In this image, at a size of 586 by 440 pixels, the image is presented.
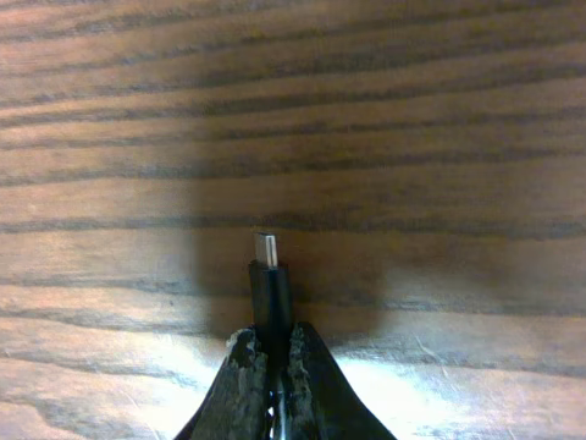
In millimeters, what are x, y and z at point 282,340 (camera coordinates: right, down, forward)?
(-2, 27, 89)

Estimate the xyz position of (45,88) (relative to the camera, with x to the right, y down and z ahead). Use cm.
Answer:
(-5.9, -3.1, 9.0)

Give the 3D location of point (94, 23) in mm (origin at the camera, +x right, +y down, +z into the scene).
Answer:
(-45, -44, 86)

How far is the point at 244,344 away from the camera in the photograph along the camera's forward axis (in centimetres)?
8.8

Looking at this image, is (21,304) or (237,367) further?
(21,304)

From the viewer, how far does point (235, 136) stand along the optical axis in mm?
89

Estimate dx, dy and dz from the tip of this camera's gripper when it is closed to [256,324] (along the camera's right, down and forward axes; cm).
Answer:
(-0.2, -1.0, -0.1)

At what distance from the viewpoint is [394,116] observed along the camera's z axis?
0.281 feet

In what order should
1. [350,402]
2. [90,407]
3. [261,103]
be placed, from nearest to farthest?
1. [350,402]
2. [261,103]
3. [90,407]

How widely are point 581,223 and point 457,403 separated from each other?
50 mm

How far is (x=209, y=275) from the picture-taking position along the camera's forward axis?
0.097m

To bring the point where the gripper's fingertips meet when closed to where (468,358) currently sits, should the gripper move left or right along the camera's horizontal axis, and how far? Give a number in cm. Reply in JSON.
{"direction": "right", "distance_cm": 4.8}

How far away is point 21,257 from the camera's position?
0.100 meters

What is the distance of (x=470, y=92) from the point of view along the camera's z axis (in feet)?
0.275

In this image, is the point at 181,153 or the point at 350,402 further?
the point at 181,153

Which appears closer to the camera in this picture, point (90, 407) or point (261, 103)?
point (261, 103)

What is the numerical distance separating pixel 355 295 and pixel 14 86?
9.6 cm

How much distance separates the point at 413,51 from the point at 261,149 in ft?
0.123

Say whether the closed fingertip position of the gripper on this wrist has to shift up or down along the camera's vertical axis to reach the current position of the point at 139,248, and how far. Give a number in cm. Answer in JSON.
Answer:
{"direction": "up", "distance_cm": 2.7}

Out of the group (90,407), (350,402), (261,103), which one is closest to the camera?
(350,402)

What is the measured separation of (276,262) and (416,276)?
32 millimetres

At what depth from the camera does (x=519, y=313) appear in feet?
0.305

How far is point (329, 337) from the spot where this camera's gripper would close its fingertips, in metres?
0.017

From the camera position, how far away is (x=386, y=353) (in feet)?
0.320

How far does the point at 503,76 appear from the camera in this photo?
83 millimetres

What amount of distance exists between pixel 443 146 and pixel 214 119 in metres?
0.050
